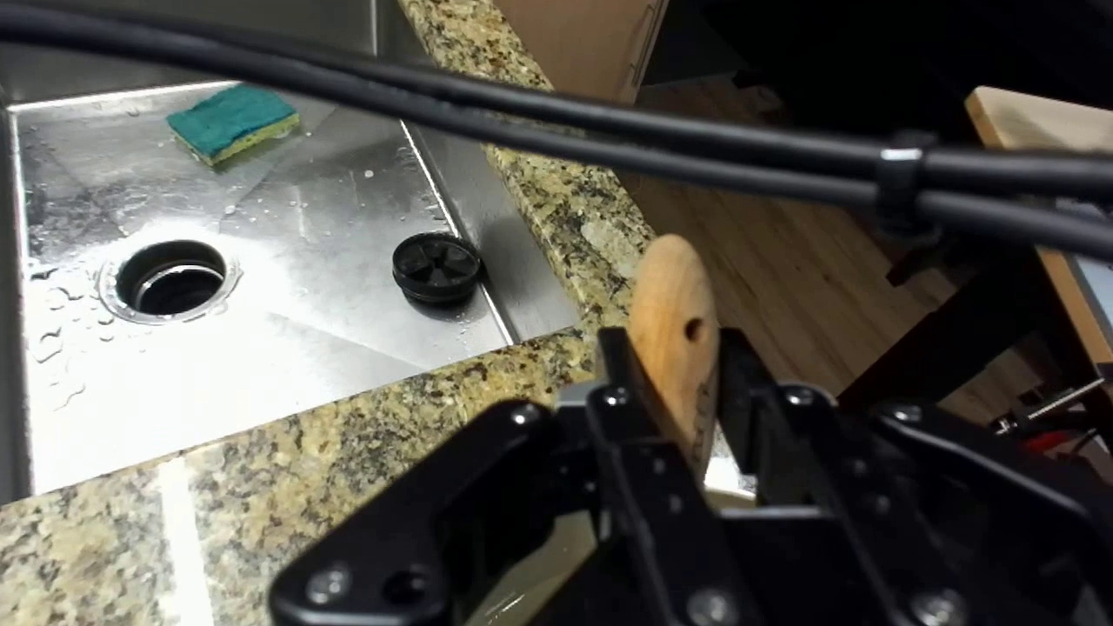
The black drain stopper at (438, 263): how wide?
8.3 cm
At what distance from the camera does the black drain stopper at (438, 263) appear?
62.4 cm
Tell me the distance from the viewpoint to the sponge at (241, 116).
68.9 cm
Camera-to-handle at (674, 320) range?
15.4 cm
